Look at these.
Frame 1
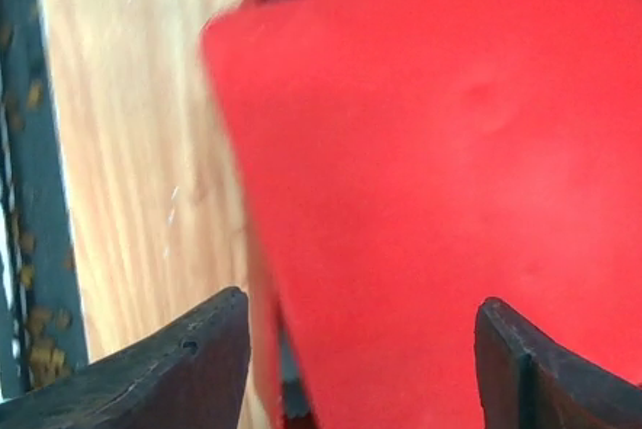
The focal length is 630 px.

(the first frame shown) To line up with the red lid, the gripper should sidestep right.
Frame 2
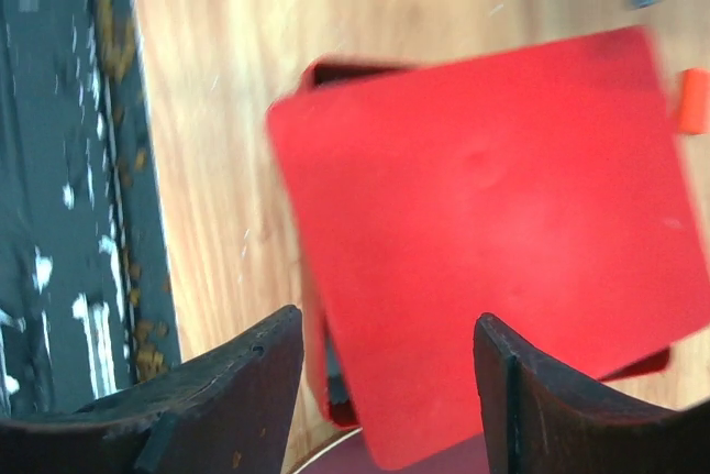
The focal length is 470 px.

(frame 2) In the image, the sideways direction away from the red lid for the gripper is left.
